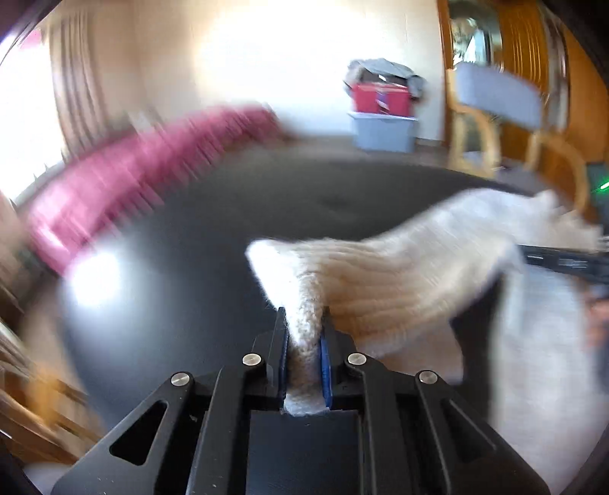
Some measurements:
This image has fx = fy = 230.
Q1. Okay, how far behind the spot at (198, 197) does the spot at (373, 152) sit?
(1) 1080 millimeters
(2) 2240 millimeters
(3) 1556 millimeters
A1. 3

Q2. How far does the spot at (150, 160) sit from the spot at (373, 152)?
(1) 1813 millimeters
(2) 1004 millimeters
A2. 1

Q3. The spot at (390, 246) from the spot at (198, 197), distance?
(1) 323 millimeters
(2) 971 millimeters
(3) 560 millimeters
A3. 1

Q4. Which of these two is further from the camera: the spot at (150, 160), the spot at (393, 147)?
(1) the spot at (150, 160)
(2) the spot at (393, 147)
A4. 2

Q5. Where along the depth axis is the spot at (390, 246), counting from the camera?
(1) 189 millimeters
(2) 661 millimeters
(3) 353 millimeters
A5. 1

